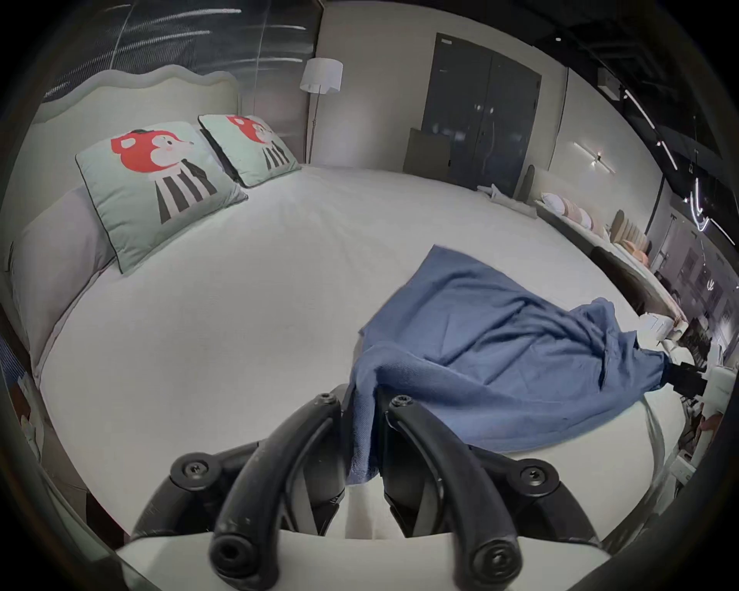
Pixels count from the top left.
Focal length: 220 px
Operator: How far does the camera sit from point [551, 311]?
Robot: 11 in
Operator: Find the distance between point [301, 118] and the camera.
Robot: 74 in
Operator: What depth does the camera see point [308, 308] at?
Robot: 10 in
